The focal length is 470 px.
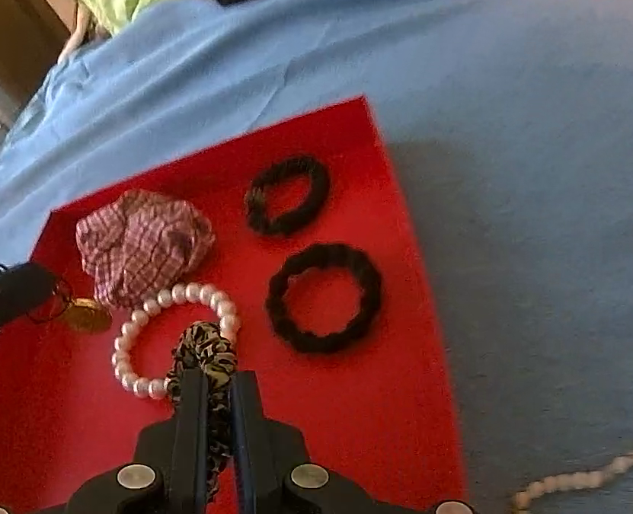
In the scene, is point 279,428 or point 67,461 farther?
point 67,461

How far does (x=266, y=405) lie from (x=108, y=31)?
704mm

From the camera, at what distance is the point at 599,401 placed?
0.476 ft

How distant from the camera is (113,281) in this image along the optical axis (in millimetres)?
234

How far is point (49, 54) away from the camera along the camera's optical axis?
0.921 meters

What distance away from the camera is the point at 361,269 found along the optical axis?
0.693 ft

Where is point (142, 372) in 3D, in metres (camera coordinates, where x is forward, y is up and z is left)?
(0.218, -0.059, 0.086)

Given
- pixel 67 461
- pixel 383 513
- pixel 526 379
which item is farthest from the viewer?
pixel 67 461

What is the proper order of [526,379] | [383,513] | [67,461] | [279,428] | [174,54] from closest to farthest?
[383,513], [279,428], [526,379], [67,461], [174,54]

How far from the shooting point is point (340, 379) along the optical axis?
18.7 centimetres

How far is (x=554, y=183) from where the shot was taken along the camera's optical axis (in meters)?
0.216

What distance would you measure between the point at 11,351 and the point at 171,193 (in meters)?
0.145

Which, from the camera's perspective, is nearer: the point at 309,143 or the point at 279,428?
the point at 279,428

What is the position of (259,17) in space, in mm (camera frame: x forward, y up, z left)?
(438, 247, 49)

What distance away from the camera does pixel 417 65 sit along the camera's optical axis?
330mm

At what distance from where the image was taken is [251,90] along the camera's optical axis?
0.378m

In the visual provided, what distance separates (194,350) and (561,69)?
29.3 centimetres

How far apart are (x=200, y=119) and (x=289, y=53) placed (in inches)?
4.23

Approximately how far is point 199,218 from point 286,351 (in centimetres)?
9.6

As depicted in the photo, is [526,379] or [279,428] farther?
[526,379]

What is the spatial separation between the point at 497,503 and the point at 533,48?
11.88 inches

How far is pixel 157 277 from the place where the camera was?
0.242m

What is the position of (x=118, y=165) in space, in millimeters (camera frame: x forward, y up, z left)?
(365, 79, 165)
